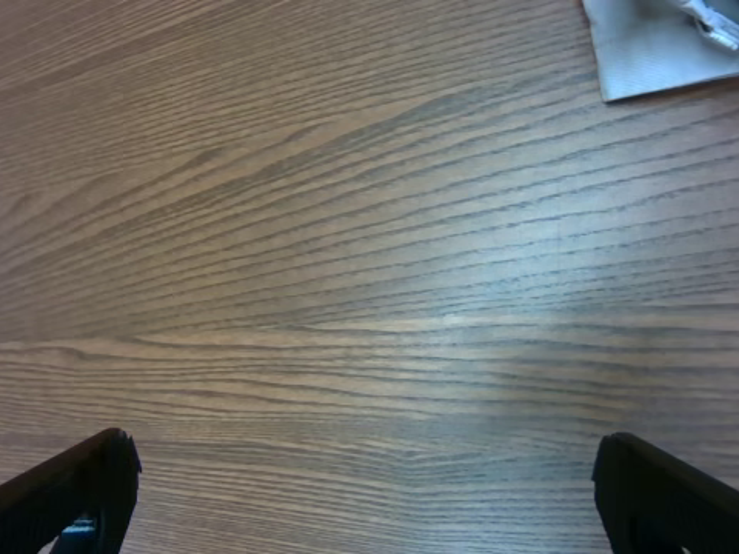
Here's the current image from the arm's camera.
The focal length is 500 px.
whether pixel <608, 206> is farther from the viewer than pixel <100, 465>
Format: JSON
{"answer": true}
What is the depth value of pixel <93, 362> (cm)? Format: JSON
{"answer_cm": 36.4}
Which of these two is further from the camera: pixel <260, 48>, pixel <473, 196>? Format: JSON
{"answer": "pixel <260, 48>"}
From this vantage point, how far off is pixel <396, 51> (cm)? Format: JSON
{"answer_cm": 28.1}
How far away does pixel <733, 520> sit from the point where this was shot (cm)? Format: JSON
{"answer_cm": 6.1}
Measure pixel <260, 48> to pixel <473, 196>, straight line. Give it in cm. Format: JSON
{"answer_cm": 16.9}
